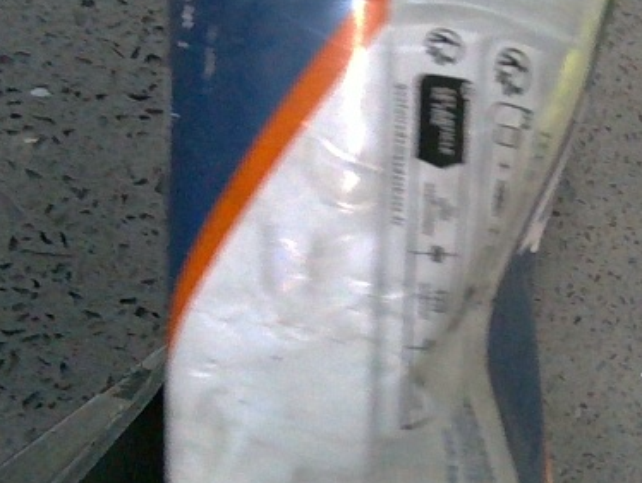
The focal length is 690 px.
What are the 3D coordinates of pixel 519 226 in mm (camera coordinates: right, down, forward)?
(22, -2, 76)

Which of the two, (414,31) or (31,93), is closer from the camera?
(414,31)

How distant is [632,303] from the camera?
18.9cm

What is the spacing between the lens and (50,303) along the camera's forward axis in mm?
131

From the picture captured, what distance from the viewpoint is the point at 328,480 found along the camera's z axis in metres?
0.071

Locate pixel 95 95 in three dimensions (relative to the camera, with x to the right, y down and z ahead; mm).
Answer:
(-41, -27, 131)

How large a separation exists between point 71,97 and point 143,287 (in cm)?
3.8

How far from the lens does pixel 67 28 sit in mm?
129

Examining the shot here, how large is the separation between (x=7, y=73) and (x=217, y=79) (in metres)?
0.068

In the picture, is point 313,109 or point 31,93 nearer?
point 313,109

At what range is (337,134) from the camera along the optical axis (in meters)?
0.070

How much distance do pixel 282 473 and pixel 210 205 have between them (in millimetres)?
29

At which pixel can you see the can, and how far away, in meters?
[359, 239], 0.070 meters

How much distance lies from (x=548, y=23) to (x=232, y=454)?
0.058 m

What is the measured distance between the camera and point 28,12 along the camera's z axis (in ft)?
0.416

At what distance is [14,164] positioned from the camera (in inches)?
5.03

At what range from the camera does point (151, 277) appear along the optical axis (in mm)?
137
